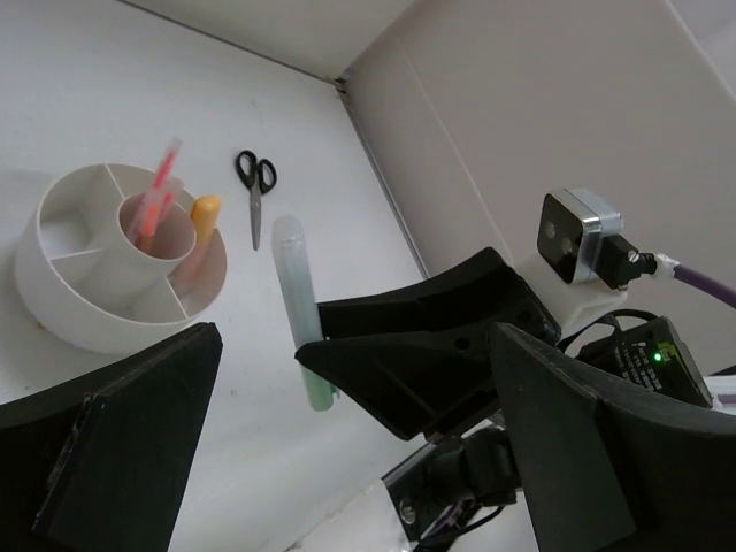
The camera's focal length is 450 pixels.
The z-distance from the camera to pixel (550, 23) is 742 millimetres.
The z-distance from the camera to pixel (483, 474) is 538 millimetres.
The z-distance from the camera to pixel (74, 412) is 78 millimetres.
The z-distance from the camera to pixel (184, 468) is 122 millimetres.
The z-distance from the camera to pixel (598, 514) is 80 millimetres.
The z-distance from the camera to pixel (376, 186) is 878 millimetres.
